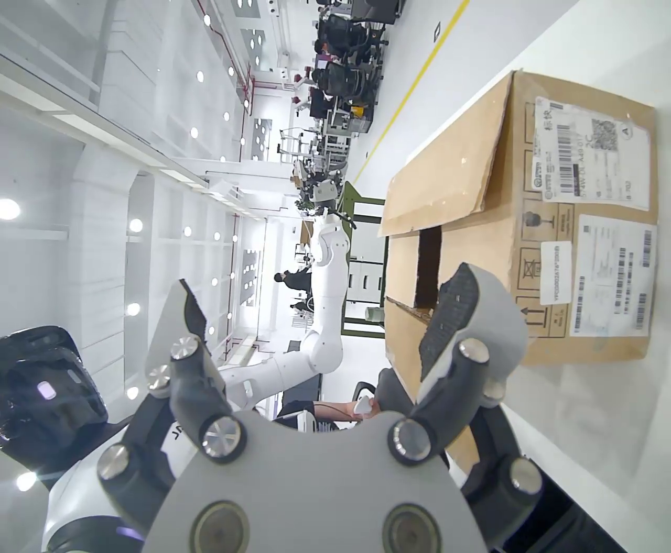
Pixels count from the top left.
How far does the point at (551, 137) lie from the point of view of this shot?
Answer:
17.6 centimeters
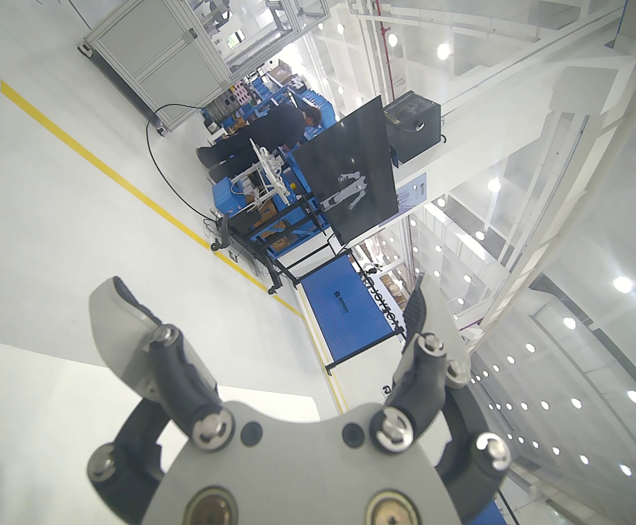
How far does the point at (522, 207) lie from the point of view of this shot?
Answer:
401.7 centimeters
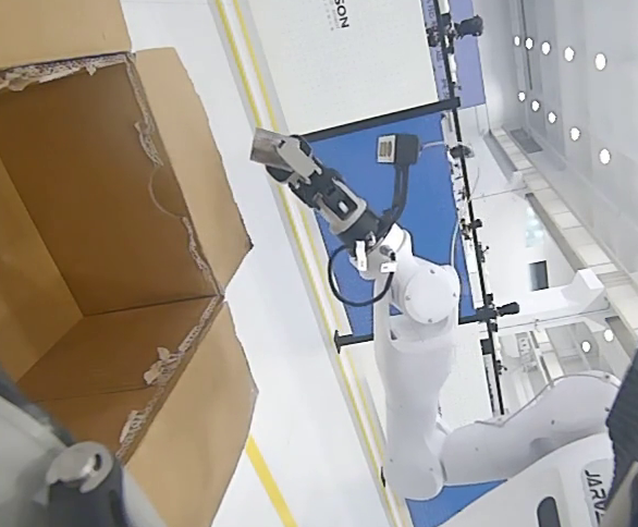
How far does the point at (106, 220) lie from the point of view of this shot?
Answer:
51.3 centimeters
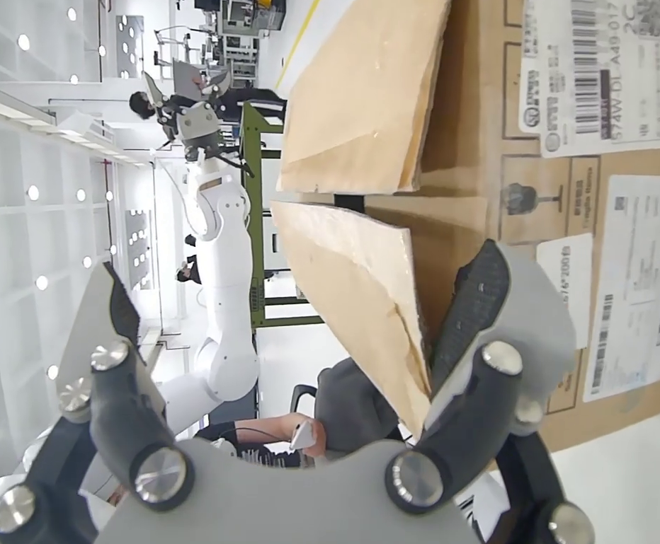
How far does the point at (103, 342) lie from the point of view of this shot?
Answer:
8.3 centimeters
